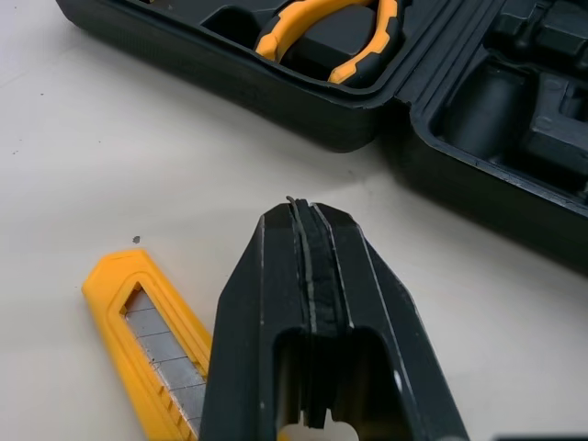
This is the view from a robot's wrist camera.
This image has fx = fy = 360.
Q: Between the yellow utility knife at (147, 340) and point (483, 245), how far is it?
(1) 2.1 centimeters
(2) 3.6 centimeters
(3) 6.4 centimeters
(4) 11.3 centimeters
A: (4)
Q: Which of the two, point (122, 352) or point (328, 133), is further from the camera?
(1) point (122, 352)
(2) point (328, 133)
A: (2)
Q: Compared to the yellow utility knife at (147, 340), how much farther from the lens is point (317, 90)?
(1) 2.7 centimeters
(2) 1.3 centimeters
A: (1)
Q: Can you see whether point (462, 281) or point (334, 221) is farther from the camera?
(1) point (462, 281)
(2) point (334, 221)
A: (1)
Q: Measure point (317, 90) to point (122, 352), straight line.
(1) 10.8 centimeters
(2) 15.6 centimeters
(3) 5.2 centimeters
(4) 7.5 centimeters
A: (1)
